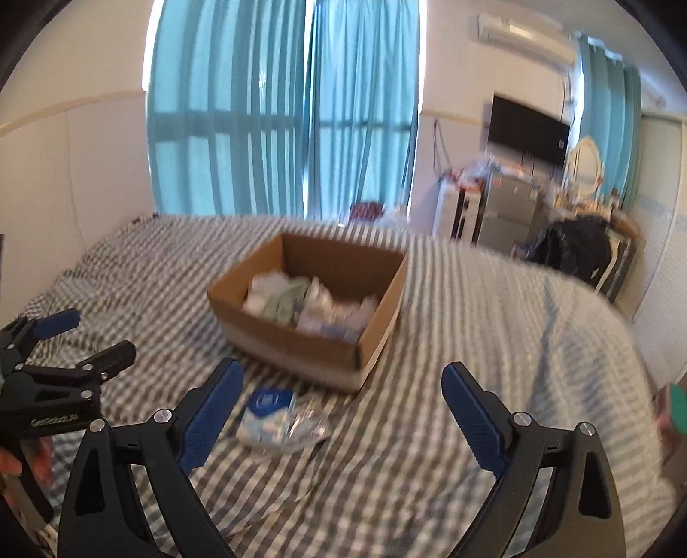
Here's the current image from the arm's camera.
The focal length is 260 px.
[request] i need the depth for the spot at pixel (533, 227)
No need to be exact. Write numbers in words.
[reply] one hundred sixty-three centimetres
[request] Find the depth of the spot at pixel (336, 240). No need to be exact. Write numbers in words.
[reply] forty centimetres
[request] What distance is the spot at pixel (268, 150) from the camera at? No need to be exact. Write numbers in words.
[reply] one hundred forty-nine centimetres
[request] I'd like the distance from the camera to the spot at pixel (392, 391). No need to be exact. Write numbers in words.
[reply] twenty-nine centimetres
[request] Say whether the spot at pixel (361, 212) sits closer to the lens than the spot at pixel (452, 182) does.
[reply] no
[request] From this vantage point, how far off is the spot at pixel (226, 176)? No need to be exact. Write numbers in words.
[reply] one hundred nineteen centimetres
